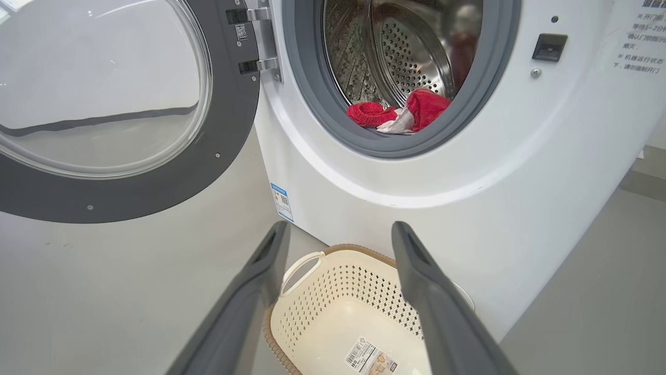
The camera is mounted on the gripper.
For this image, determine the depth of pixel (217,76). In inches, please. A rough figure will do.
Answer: 17 in
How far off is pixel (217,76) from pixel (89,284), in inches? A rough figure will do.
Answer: 24 in
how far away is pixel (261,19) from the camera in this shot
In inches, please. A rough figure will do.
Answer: 17 in
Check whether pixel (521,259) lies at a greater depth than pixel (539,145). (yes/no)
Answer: yes
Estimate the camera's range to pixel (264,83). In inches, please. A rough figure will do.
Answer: 20 in
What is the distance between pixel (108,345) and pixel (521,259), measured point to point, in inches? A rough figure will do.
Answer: 30 in
